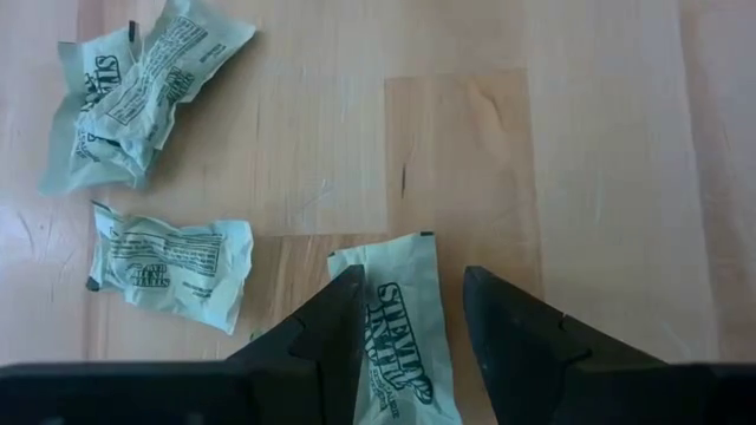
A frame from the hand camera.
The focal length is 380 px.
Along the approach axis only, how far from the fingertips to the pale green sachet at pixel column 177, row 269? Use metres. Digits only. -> 0.006
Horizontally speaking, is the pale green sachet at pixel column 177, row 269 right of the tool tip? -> no
